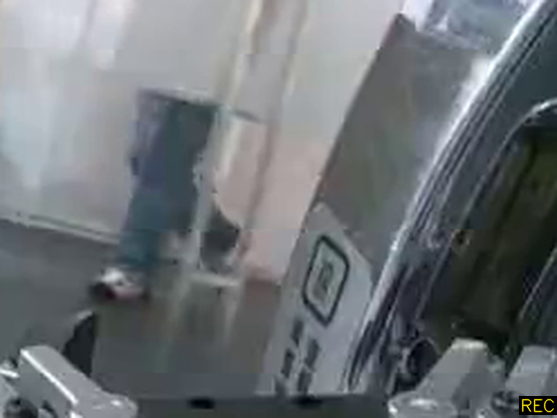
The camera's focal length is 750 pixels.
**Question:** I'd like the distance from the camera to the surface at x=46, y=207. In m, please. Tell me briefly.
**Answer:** Roughly 3.08 m from the viewpoint.

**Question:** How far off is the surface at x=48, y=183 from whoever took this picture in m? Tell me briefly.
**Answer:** Its depth is about 3.07 m.

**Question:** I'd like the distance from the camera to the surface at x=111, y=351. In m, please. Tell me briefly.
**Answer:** 1.91 m.

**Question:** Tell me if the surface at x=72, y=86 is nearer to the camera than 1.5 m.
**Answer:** no

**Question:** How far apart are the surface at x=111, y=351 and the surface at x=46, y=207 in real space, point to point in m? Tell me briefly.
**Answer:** Somewhere around 1.34 m.

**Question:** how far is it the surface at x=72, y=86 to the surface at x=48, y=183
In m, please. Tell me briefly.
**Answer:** About 0.42 m.

